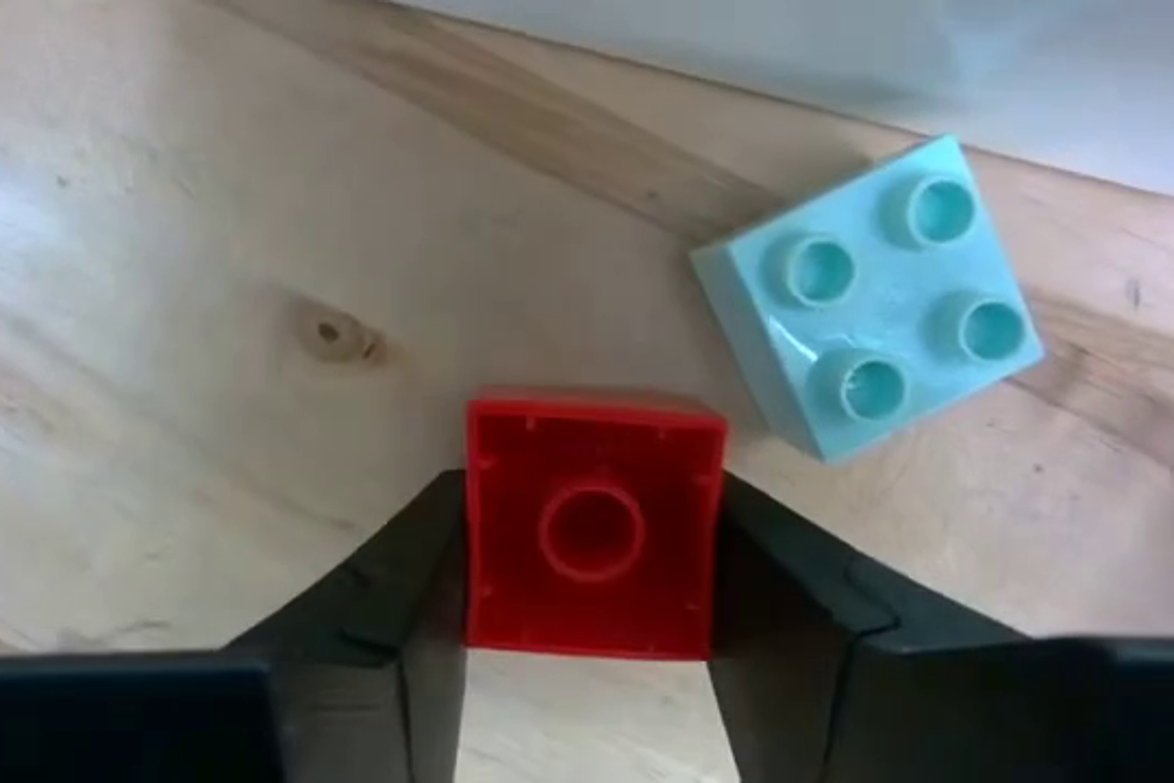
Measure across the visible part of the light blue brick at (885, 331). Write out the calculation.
Actual size ≈ 2.9 cm
Endpoints: (819, 193), (925, 415)
Size in the image = √((925 - 819)² + (415 - 193)²) = 246 px
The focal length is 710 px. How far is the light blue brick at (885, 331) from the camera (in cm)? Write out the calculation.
Distance from the camera = focal length · actual size / size in the image = 710 · 2.9 / 246 = 8.4 cm
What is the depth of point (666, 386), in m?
0.104
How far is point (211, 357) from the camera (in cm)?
10.1
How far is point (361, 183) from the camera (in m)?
0.098
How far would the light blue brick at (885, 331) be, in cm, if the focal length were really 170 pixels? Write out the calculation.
Distance from the camera = focal length · actual size / size in the image = 170 · 2.9 / 246 = 2.0 cm
